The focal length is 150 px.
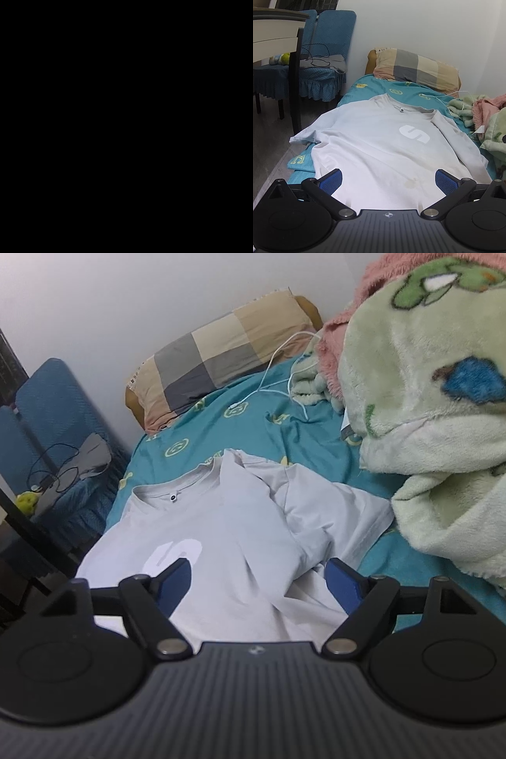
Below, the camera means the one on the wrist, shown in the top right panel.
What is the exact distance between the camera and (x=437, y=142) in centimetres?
41.7

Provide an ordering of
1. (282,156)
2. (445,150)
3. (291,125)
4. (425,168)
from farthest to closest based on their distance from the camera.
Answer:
(291,125), (282,156), (445,150), (425,168)

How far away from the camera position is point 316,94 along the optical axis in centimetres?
98.3

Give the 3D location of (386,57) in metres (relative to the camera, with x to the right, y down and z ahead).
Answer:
(0.050, -0.546, 1.043)

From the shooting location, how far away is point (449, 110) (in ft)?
2.70

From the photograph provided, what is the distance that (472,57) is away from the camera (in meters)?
1.11

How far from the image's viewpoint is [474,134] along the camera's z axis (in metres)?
0.57

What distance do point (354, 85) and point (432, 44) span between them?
2.810ft

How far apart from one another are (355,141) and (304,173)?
148 mm

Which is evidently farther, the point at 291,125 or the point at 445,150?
the point at 291,125

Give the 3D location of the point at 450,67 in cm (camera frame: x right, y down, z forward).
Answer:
(60.4, -52.4, 108.6)

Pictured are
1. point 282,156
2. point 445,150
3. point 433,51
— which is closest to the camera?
point 445,150

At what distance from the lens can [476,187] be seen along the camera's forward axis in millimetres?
76

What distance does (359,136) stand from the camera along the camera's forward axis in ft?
1.25

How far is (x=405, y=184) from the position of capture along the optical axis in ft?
0.85

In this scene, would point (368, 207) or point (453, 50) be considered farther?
point (453, 50)

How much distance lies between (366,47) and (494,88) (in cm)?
123.8

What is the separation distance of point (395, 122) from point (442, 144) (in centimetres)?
16.2

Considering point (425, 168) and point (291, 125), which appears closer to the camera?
point (425, 168)

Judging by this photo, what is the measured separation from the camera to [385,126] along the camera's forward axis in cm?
43.4

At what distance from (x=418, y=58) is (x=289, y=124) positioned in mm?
1149

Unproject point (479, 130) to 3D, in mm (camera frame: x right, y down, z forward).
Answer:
(449, 9, 543)

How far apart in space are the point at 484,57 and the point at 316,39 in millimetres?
1650
